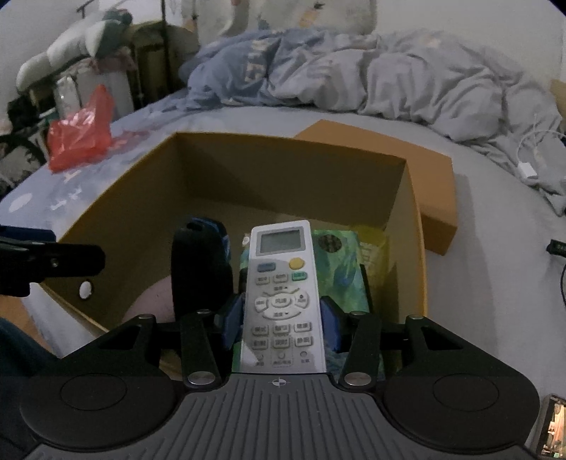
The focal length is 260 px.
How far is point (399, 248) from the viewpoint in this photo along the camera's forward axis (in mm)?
221

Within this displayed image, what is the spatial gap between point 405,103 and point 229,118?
1.701ft

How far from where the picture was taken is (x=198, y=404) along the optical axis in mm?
47

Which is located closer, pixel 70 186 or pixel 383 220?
pixel 383 220

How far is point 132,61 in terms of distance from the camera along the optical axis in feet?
3.21

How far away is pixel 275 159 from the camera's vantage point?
294 mm

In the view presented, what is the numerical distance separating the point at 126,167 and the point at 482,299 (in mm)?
661

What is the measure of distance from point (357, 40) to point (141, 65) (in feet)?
3.67

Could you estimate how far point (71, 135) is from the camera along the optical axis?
0.51 meters

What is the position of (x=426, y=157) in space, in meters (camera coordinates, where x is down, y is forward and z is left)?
(-0.140, 0.406, -0.260)

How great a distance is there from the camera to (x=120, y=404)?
4.1 cm

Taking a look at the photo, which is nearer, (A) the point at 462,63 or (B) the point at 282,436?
(B) the point at 282,436

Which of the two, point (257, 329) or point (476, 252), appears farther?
point (476, 252)

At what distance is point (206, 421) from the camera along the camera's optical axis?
0.139 ft

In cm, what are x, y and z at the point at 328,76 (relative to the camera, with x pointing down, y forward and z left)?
(-46.5, 66.5, -14.2)

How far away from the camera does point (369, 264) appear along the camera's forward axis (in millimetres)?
250

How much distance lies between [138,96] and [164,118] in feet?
2.45

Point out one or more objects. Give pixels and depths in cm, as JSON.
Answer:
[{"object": "green patterned packet", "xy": [335, 269], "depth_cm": 18.5}, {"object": "white remote control", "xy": [279, 293], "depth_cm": 13.3}, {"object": "open cardboard box", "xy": [116, 212], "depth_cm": 23.7}, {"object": "box lid", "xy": [424, 176], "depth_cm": 35.2}]
